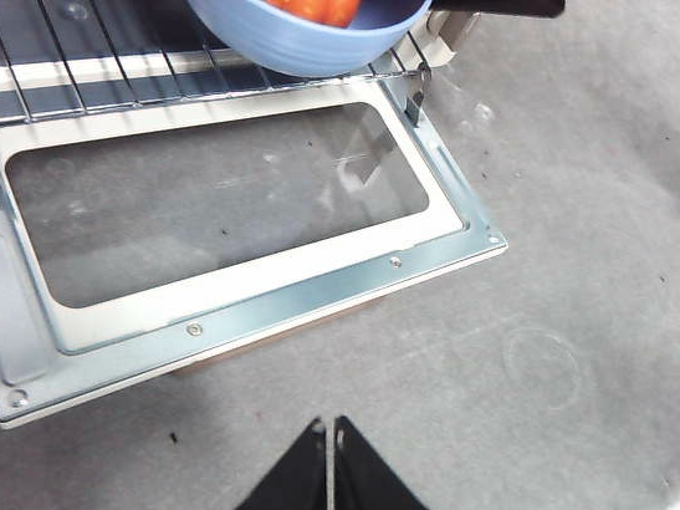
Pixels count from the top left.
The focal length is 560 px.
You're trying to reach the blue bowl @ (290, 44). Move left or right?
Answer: left
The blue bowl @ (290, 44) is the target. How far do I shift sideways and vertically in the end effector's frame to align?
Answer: 0.8 inches to the left, 3.5 inches up
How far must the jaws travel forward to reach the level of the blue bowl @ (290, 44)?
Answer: about 6.7 inches
